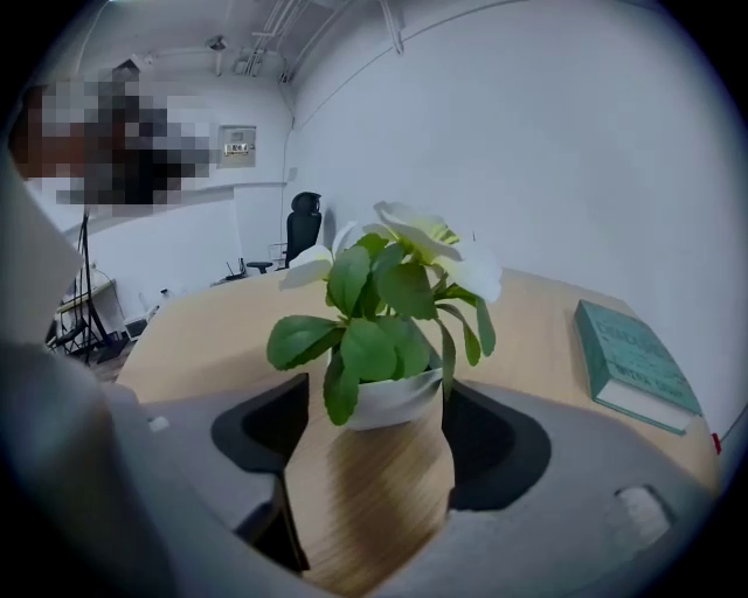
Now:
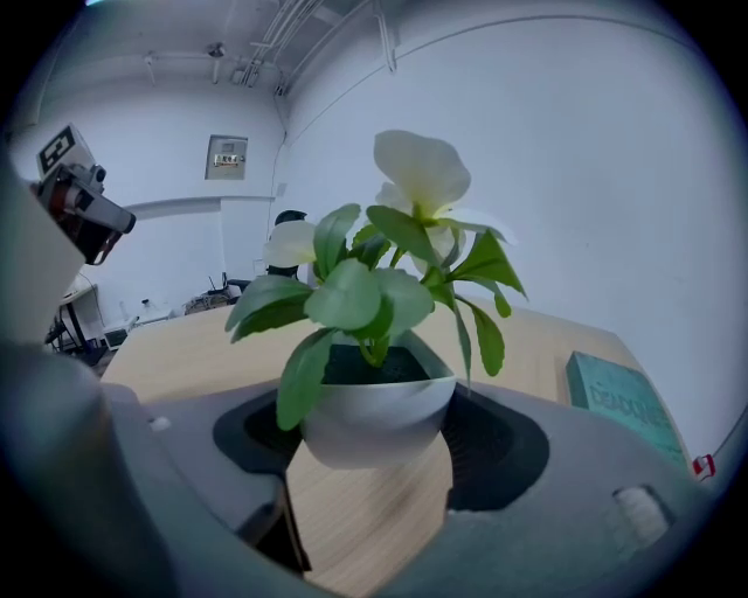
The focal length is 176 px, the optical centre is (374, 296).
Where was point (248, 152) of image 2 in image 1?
[257, 140]
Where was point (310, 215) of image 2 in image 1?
[323, 198]
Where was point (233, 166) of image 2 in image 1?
[243, 154]
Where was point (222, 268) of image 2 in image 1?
[239, 253]
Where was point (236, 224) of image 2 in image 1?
[250, 211]
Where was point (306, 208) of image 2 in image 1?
[319, 189]
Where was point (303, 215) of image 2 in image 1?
[317, 197]
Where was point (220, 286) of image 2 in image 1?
[238, 271]
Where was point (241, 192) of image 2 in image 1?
[253, 179]
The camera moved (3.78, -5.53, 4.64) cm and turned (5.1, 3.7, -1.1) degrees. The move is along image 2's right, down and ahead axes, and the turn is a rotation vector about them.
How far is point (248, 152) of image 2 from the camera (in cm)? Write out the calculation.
Same point in image 1: (257, 140)
Lens distortion: too large to triangulate
Depth by eye ~ 140.4 cm
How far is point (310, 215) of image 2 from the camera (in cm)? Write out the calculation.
Same point in image 1: (323, 198)
Lens distortion: too large to triangulate
Depth by eye ~ 140.8 cm
